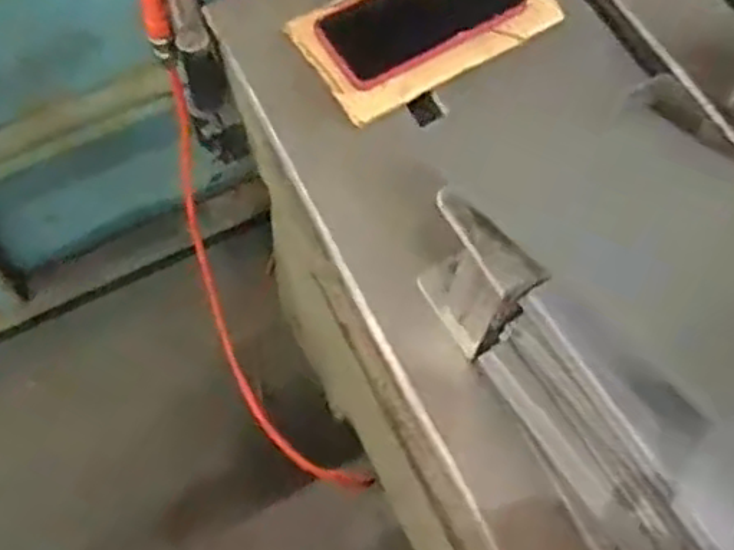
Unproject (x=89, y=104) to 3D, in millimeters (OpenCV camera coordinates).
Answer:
(-383, -236, 1143)

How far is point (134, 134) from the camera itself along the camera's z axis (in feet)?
4.725

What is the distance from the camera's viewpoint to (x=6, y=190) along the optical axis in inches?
55.30

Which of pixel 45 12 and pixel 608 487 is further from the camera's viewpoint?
pixel 45 12

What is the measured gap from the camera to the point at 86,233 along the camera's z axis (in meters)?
1.537

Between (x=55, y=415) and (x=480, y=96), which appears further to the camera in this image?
(x=55, y=415)

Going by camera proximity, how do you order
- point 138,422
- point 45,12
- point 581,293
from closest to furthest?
point 581,293 < point 45,12 < point 138,422

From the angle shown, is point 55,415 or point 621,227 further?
point 55,415

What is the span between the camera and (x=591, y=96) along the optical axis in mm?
684

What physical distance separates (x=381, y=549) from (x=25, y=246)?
806mm

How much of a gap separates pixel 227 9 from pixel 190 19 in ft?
0.108

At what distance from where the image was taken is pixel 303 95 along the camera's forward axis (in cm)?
67.9

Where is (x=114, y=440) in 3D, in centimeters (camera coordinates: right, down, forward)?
(-46.0, 29.8, 155.3)

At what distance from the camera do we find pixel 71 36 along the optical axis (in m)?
1.060

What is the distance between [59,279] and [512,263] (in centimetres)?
125.3

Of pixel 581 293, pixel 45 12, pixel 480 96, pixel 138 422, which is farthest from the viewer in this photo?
pixel 138 422

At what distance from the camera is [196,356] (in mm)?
1563

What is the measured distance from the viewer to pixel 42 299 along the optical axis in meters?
1.535

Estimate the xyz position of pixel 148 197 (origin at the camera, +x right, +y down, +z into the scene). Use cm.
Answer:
(-40.0, -14.3, 153.6)

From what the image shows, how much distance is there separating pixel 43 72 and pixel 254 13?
0.519 m

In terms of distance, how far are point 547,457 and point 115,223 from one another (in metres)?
1.181

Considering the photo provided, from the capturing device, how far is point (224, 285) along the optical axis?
1664 mm

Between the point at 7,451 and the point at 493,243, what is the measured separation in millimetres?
1353
